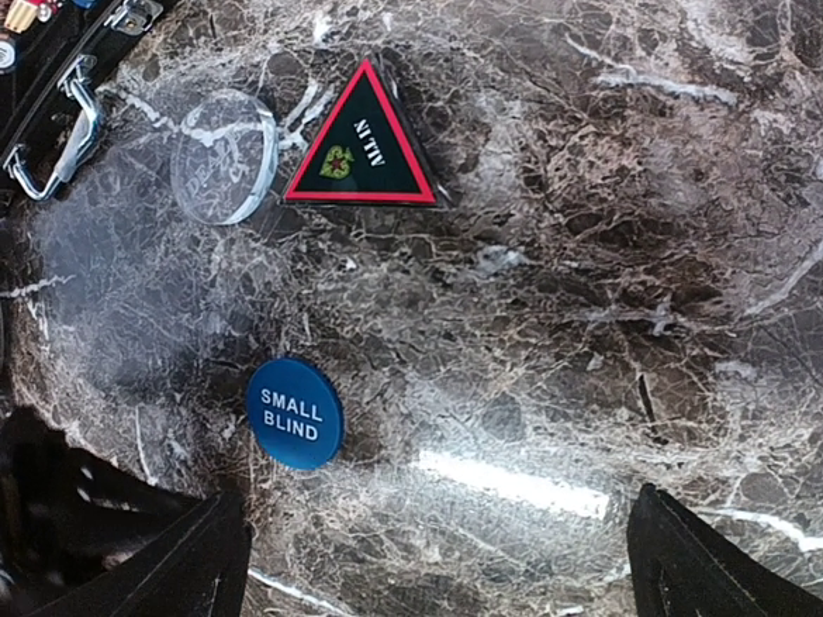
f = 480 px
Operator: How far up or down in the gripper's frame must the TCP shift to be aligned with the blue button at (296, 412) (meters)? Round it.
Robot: 0.04 meters down
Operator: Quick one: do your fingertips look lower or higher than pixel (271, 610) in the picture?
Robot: higher
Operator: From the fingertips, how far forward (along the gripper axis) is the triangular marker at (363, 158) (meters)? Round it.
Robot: 0.10 meters
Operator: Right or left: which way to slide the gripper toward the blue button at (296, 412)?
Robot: left
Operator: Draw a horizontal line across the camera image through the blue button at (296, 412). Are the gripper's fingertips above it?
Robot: no
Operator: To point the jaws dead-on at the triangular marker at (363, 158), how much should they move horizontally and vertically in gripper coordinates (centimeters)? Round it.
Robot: 3 centimeters to the left; 6 centimeters up
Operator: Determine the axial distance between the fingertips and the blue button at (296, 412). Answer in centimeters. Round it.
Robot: 8 centimeters
